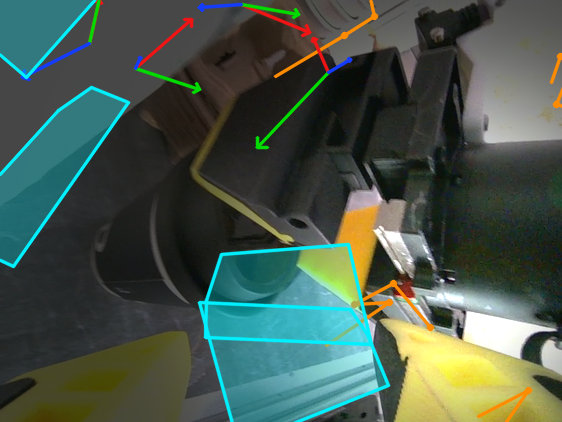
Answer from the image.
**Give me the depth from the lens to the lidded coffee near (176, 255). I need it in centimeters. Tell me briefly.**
13.4 cm from the camera.

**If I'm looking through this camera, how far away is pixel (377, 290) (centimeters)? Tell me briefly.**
Roughly 11.0 cm.

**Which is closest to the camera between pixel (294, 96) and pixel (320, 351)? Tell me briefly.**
Pixel (294, 96) is nearer the lens.

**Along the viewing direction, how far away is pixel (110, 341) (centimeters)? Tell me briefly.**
22.0 cm, roughly.

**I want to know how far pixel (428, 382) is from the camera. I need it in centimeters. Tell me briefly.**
Around 6.1 cm.

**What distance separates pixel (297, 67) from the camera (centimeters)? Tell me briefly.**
It's 11.3 cm away.

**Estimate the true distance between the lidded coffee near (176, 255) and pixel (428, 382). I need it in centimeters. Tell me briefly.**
That's roughly 10.0 cm.

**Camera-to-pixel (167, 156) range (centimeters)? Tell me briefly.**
Looks like 28.7 cm.

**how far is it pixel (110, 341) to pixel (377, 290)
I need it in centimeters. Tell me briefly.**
Somewhere around 18.7 cm.

